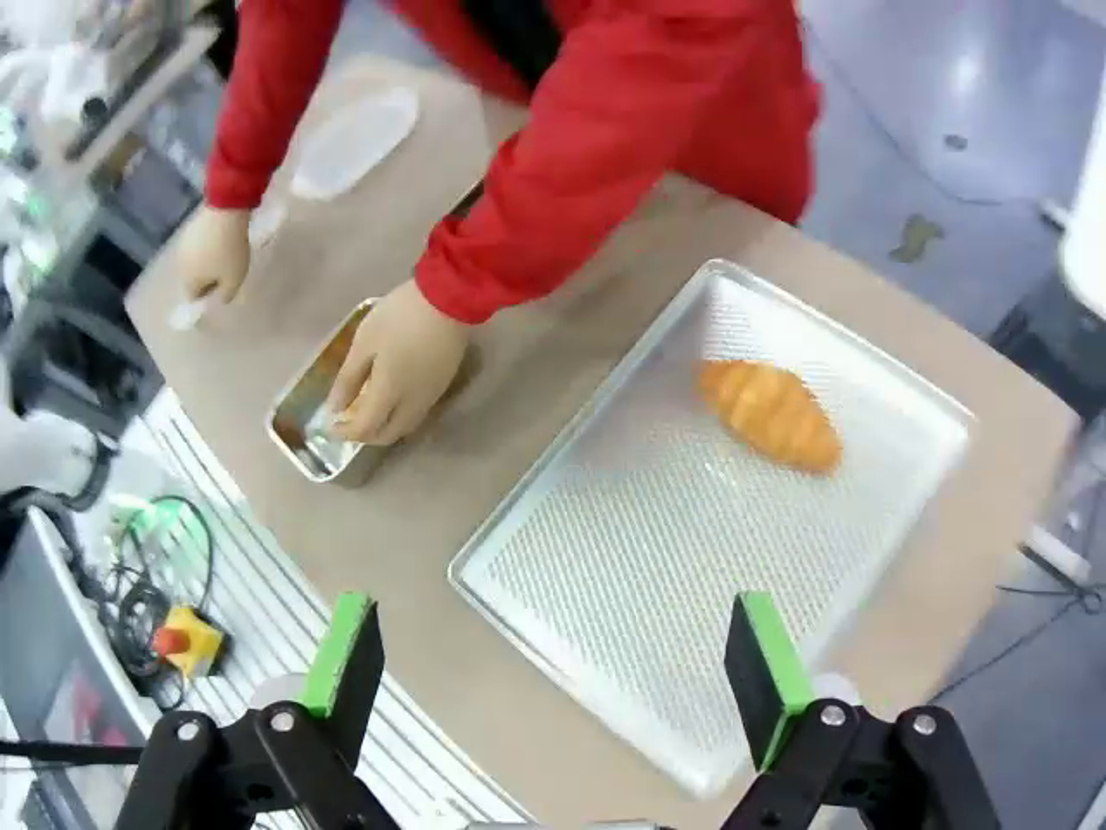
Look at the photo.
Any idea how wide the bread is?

around 6.7 centimeters

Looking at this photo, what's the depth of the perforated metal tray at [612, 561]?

around 53.3 centimeters

